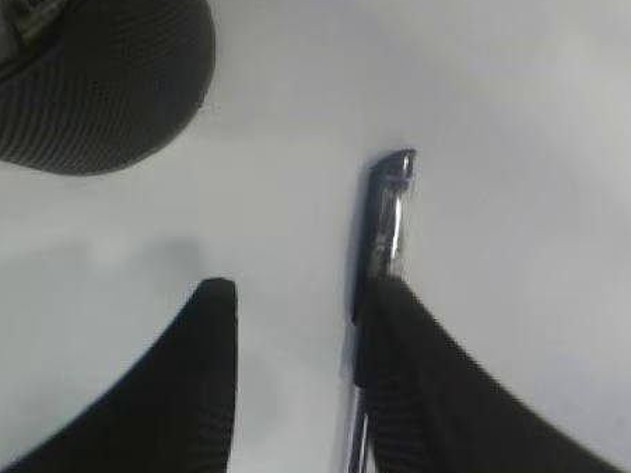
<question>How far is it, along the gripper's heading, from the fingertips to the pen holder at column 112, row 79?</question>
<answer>Approximately 3.6 cm</answer>
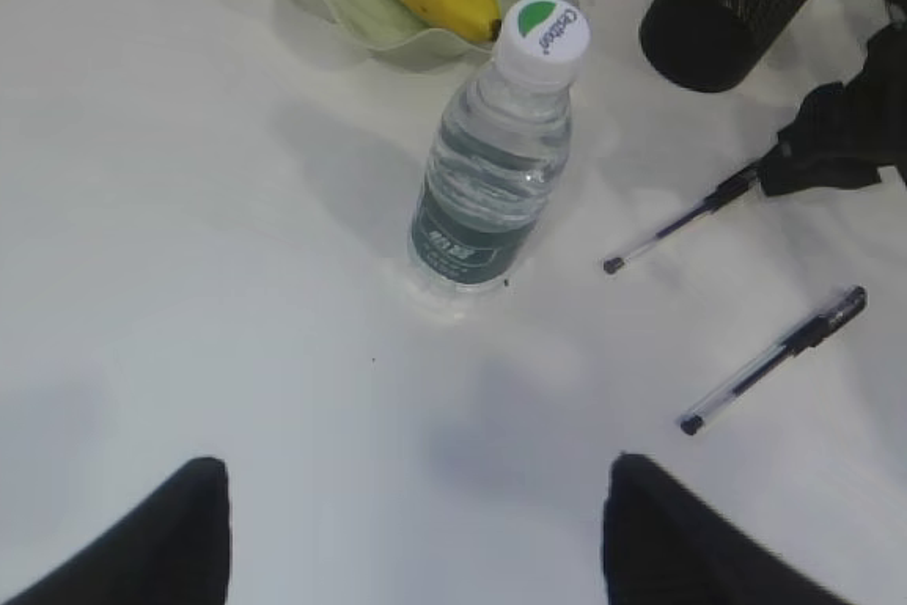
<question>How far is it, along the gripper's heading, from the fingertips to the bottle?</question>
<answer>Approximately 21.6 cm</answer>
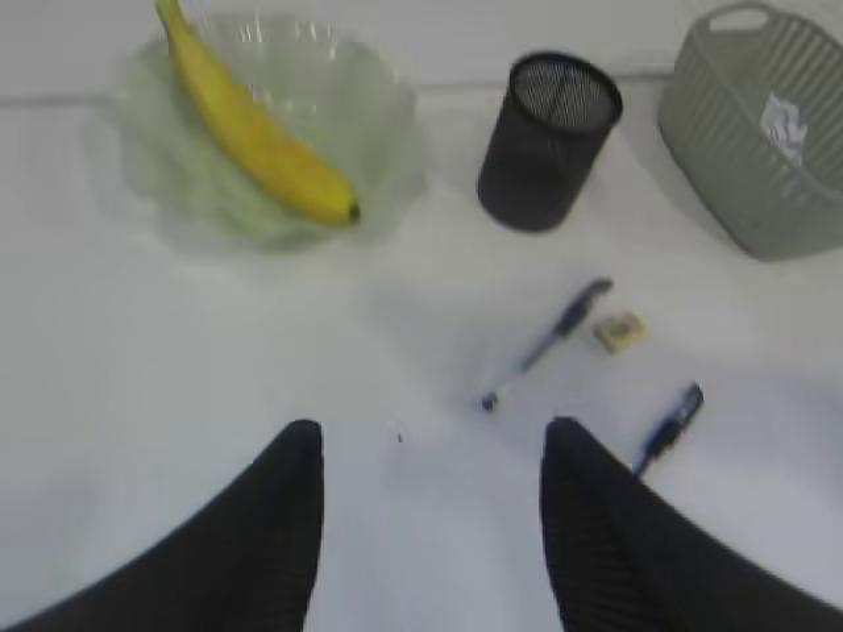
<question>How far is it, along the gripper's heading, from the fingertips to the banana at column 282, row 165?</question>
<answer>Approximately 34.9 cm</answer>
